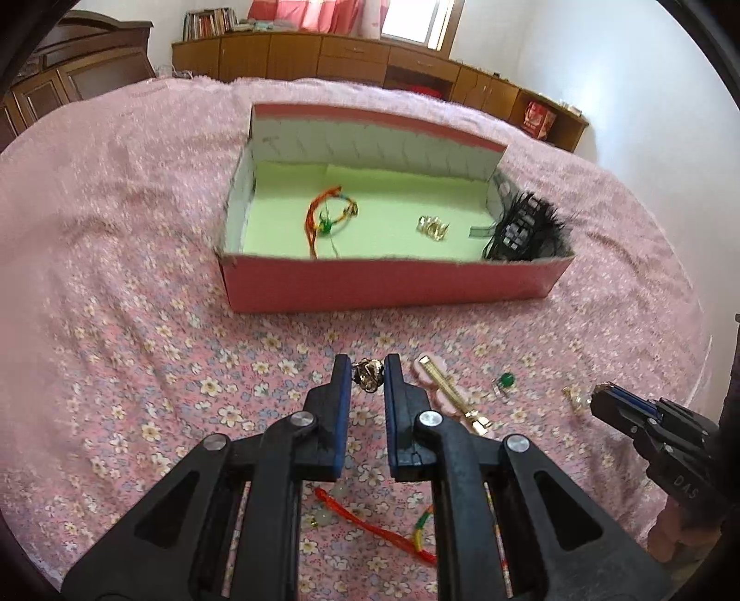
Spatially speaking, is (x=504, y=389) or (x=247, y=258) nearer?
(x=247, y=258)

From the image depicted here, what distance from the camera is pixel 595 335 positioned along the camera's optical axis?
0.209 meters

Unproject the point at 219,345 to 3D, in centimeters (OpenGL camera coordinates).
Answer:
(-8.4, -2.9, -14.7)

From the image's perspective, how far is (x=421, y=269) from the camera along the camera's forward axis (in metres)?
0.156

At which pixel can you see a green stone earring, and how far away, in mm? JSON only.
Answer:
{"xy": [504, 382], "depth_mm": 162}

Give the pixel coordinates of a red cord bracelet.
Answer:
[326,217]

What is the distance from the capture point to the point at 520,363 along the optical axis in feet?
0.575

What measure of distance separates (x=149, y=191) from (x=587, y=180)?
0.785 meters

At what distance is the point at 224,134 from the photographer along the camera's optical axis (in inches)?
12.45

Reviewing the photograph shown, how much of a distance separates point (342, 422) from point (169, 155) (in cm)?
39.4

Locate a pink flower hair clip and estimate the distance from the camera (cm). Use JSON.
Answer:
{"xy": [447, 389], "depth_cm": 15.3}

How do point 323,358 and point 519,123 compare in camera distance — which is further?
point 519,123

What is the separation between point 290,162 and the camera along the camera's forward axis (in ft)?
0.818

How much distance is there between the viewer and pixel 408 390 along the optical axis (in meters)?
0.093

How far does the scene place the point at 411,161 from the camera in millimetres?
274

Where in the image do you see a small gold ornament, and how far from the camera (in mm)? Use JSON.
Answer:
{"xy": [368, 378], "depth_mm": 119}

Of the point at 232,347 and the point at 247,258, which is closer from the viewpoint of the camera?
the point at 247,258

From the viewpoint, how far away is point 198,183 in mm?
244

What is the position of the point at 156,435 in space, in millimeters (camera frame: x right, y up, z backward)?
(-107, -72, -102)

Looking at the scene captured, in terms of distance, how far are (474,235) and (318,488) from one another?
0.251m

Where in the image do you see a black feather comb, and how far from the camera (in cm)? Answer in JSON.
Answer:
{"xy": [523, 231], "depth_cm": 22.4}

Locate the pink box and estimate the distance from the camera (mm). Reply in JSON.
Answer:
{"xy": [393, 289], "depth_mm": 168}

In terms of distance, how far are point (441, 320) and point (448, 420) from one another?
0.115m
